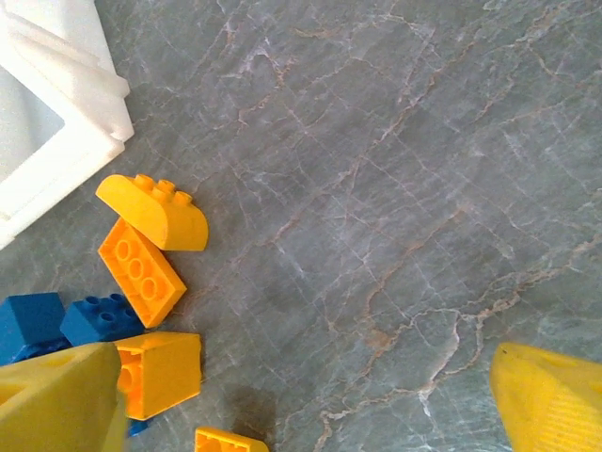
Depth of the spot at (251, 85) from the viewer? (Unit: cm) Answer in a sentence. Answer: The camera is separated from the spot at (251, 85) by 20.6 centimeters.
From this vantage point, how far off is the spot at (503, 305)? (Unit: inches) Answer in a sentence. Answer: Measured from the camera, the spot at (503, 305) is 5.7 inches away.
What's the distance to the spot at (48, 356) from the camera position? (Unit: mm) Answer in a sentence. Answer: The distance from the camera to the spot at (48, 356) is 82 millimeters.
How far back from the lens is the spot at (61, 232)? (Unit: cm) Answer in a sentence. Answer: From the viewpoint of this photo, the spot at (61, 232) is 27.3 centimeters away.
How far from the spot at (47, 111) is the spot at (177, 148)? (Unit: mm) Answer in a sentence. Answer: distance from the spot at (177, 148) to the spot at (47, 111) is roughly 144 millimeters
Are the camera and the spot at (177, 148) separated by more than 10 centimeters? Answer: Yep.
